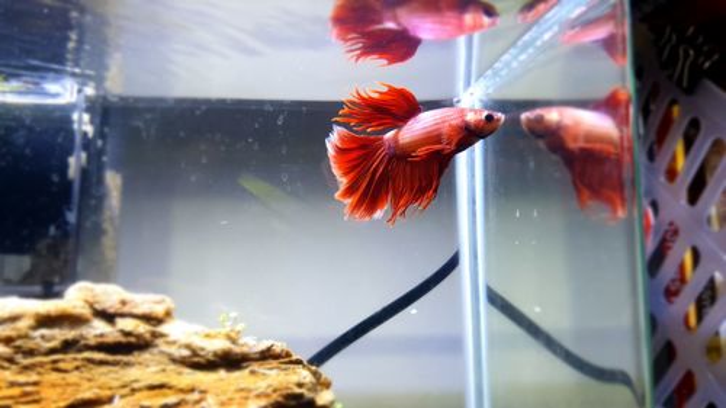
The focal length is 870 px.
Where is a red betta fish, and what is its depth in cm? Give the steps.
Pixel: (398, 150)
Opposite edges: (337, 177), (501, 113)
Size in the image = √((501 − 337)² + (177 − 113)²) = 176 px
Real size ≈ 6.0 cm
Depth = focal length × real size ÷ size in the image = 870 × 6.0 ÷ 176 = 29.7 cm
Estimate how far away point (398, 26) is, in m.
0.324
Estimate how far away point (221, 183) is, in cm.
34.2
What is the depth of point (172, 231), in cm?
35.9
